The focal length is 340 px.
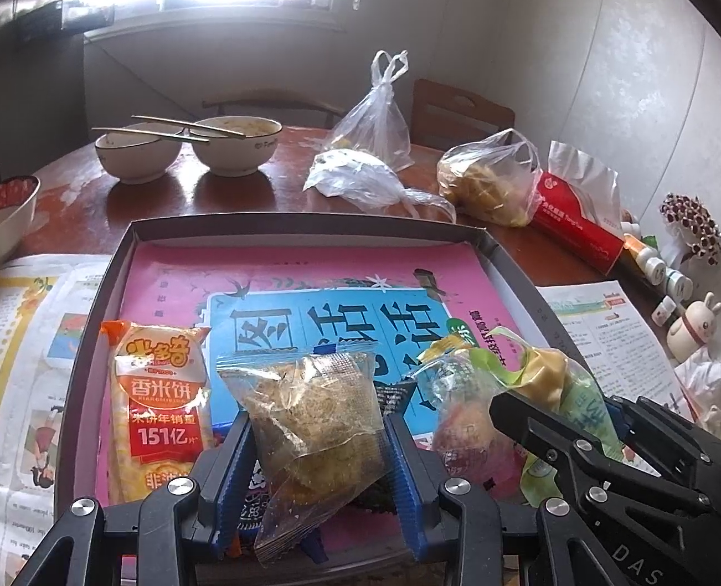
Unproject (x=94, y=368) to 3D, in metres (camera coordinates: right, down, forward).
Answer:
(-0.134, 0.035, 0.132)

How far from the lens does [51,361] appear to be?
0.476 ft

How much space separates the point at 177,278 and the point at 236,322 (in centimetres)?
5.7

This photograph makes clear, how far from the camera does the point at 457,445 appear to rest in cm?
14.0

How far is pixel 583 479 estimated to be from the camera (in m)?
0.077

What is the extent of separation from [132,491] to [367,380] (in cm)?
9.0

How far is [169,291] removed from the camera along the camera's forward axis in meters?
0.199

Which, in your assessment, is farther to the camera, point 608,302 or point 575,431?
point 608,302

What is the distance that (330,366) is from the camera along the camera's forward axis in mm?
115

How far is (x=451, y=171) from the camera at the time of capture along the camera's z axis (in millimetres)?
428

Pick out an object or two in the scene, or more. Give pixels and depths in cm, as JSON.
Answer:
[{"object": "wooden table", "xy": [246, 191], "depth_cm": 35.7}, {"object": "orange rice-cracker bag", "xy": [160, 396], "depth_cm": 10.3}, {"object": "shallow dark tray", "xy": [118, 263], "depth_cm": 18.0}]

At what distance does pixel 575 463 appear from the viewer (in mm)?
85

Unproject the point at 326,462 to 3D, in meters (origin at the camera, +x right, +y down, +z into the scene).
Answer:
(-0.010, 0.051, 0.093)

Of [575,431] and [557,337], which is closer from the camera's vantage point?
[575,431]

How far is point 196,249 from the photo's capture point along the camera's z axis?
9.13 inches

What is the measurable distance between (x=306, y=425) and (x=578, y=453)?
9.0 centimetres

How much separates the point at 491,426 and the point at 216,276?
7.60 inches

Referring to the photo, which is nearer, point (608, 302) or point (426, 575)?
point (426, 575)
